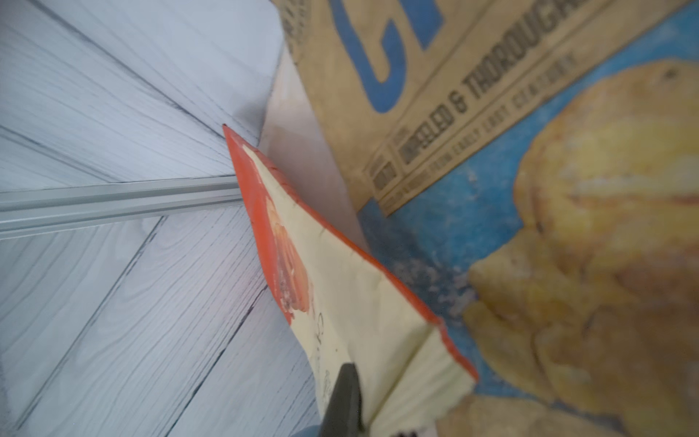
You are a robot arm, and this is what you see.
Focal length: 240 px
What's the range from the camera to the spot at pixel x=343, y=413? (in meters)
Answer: I'd say 0.066 m.
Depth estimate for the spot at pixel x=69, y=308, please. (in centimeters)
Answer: About 25.0 cm.
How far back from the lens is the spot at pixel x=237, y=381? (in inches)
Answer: The depth is 11.6 in.
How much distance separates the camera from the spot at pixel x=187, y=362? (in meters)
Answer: 0.281 m from the camera.
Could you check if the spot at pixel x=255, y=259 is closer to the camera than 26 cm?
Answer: No.
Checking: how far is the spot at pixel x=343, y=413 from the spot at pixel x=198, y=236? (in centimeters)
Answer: About 32.1 cm apart.
